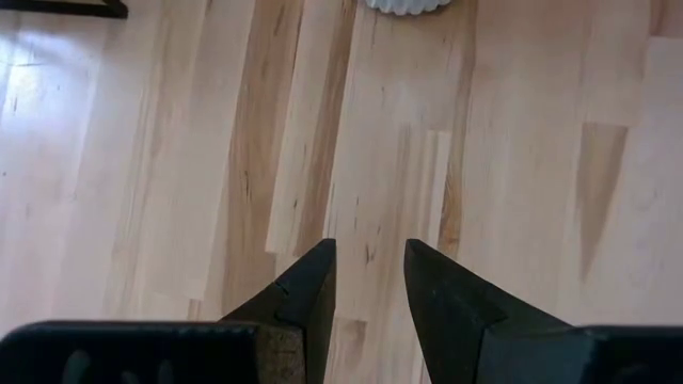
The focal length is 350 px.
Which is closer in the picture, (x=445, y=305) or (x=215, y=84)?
(x=445, y=305)

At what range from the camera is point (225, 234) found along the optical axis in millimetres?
280

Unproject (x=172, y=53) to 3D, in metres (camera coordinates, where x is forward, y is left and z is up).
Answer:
(0.299, 0.149, 0.123)

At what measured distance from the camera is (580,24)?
0.860 feet

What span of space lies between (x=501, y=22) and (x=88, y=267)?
395 millimetres

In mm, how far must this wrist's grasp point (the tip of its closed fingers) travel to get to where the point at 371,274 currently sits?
161

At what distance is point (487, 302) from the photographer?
66mm

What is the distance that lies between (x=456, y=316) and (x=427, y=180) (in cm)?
20.4

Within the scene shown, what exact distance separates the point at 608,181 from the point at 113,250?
395 millimetres

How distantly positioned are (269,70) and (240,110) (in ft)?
0.134

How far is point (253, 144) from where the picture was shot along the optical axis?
284mm

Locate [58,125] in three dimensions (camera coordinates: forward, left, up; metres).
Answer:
(0.306, 0.255, 0.062)

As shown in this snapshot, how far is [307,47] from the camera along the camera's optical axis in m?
0.285

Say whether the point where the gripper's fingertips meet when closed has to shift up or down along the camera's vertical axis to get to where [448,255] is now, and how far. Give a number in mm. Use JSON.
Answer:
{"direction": "down", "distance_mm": 26}

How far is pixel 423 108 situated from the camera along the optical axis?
271mm

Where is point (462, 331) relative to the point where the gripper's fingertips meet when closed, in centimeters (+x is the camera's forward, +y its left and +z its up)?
(-4.3, -1.3, -0.7)

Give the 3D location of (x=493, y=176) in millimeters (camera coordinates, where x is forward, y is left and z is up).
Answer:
(260, -113, 14)

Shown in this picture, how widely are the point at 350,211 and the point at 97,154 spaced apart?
227 millimetres

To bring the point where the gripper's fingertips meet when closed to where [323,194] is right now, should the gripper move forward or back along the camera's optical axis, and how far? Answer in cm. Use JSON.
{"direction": "forward", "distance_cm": 16.5}

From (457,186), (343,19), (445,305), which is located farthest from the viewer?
(343,19)

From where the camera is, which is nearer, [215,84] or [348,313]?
[348,313]

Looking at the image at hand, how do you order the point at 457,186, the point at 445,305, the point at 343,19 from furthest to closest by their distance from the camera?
the point at 343,19 > the point at 457,186 > the point at 445,305

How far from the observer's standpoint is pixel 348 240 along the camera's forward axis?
10.59 inches

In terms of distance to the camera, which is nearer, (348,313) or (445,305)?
(445,305)

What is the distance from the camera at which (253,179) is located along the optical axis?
281mm

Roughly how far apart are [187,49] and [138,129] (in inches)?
3.20

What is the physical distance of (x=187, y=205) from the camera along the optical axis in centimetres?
28.6
